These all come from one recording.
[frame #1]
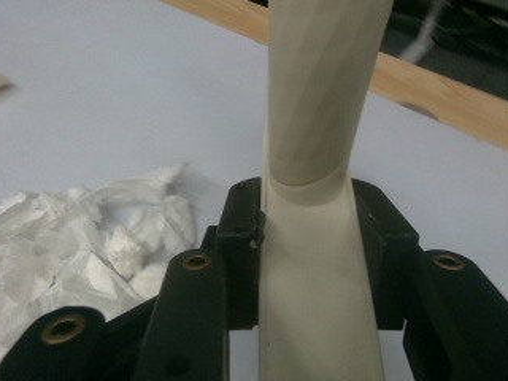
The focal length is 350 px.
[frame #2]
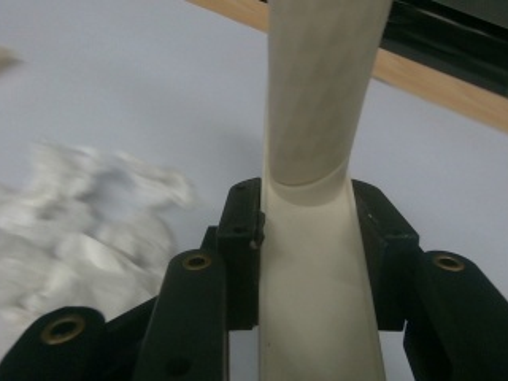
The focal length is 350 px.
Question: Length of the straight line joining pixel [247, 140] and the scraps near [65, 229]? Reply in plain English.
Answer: I'd say 13.0 cm.

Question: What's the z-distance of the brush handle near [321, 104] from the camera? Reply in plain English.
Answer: I'd say 6.9 cm.

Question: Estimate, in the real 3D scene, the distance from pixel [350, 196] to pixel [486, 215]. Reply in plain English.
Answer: Around 20.5 cm.

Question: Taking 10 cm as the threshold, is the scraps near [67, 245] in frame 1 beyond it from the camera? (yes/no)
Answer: yes

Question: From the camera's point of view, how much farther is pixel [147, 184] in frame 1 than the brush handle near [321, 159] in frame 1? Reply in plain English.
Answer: 13.0 cm more distance.

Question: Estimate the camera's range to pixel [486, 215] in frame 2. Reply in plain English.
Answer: The depth is 24.1 cm.

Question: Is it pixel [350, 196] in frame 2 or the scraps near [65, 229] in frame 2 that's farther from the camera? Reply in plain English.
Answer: The scraps near [65, 229] in frame 2 is deeper.

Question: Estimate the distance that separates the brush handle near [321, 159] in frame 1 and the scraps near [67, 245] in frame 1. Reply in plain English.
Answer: Around 15.8 cm, point to point.

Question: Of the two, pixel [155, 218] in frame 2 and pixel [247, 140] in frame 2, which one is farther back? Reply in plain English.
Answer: pixel [247, 140] in frame 2

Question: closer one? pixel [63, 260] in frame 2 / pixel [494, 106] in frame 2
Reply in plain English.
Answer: Pixel [63, 260] in frame 2 is closest.

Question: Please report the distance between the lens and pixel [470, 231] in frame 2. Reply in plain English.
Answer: Depth: 23.1 cm.

